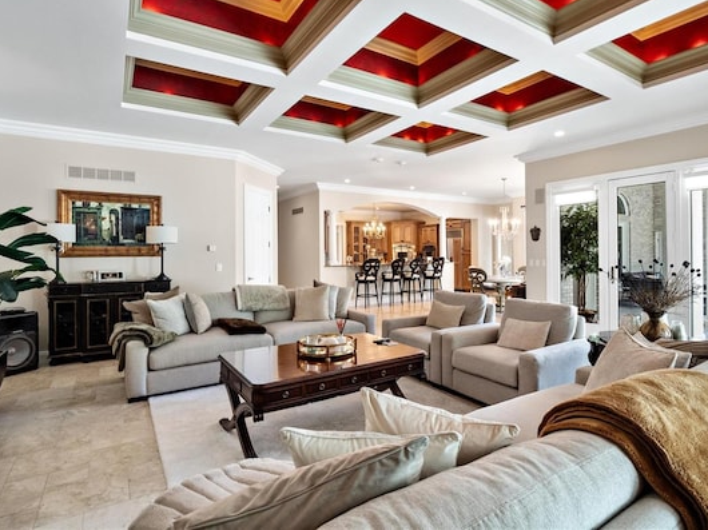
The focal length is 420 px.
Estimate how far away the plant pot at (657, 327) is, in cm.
283.6
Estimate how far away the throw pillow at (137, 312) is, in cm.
405.5
